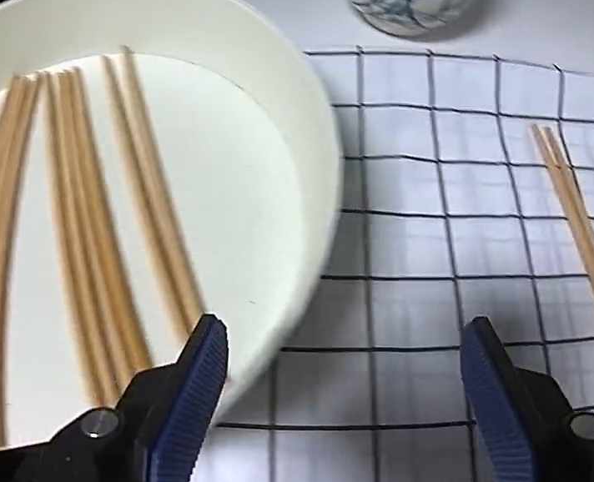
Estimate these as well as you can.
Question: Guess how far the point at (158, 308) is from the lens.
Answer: Roughly 231 millimeters

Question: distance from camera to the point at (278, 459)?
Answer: Roughly 220 millimeters

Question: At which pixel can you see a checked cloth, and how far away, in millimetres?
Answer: (428, 172), 296 millimeters

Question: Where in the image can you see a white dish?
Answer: (299, 104)

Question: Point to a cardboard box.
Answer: I can't tell, because I don't see any cardboard box.

